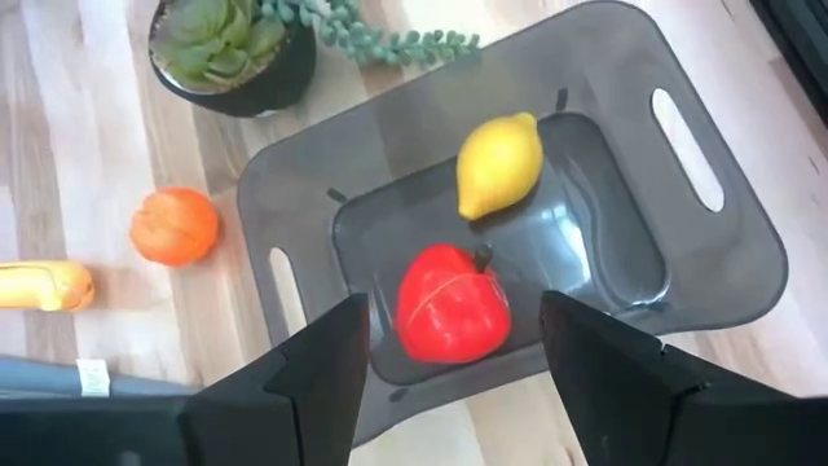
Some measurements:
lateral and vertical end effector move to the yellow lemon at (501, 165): 32 millimeters right, then 14 millimeters up
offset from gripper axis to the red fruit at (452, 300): 6 millimeters right, then 40 millimeters down
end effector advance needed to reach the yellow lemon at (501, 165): 116 millimeters
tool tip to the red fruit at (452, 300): 85 millimeters
